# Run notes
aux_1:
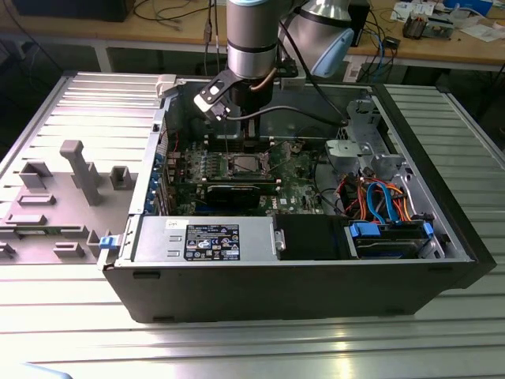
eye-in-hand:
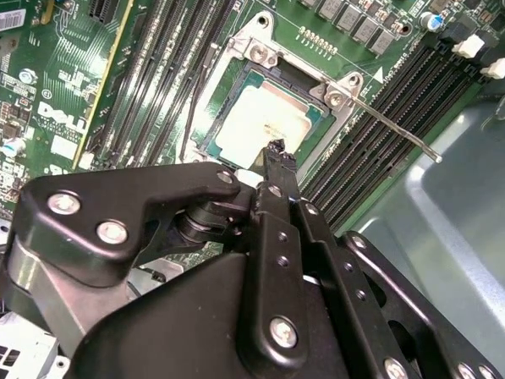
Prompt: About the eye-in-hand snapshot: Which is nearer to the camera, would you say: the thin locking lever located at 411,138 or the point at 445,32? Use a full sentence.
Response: Comparing how far the thin locking lever located at 411,138 and the point at 445,32 are from the camera, the nearer is the point at 445,32.

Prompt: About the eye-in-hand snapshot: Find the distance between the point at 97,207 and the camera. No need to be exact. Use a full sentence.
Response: The distance from the camera to the point at 97,207 is 72 mm.

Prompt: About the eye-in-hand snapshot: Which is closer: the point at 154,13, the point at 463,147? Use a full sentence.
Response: Measured from the camera, the closer of the point at 154,13 and the point at 463,147 is the point at 154,13.

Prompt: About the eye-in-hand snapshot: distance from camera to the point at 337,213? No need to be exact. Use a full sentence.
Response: The range from the camera to the point at 337,213 is 221 mm.

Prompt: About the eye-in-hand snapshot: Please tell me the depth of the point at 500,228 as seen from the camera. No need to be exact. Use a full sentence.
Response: The distance between the lens and the point at 500,228 is 146 mm.

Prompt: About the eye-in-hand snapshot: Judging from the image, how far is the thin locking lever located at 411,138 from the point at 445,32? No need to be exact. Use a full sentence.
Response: The Euclidean distance from the thin locking lever located at 411,138 to the point at 445,32 measures 57 mm.

